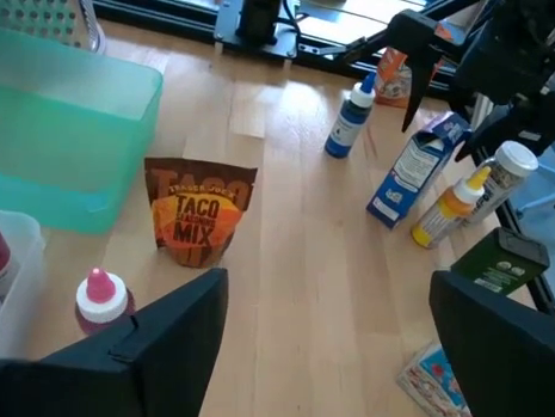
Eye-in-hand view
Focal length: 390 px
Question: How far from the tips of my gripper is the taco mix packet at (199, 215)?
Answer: 22.1 centimetres

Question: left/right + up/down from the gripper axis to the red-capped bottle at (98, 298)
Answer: 12.2 centimetres left, then 6.3 centimetres down

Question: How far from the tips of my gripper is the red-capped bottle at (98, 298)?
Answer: 16.8 centimetres

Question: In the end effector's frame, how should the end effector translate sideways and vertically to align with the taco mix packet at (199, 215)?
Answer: 8.6 centimetres left, then 4.9 centimetres down

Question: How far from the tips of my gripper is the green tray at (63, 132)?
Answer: 41.3 centimetres

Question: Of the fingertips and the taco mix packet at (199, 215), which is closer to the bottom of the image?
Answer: the fingertips

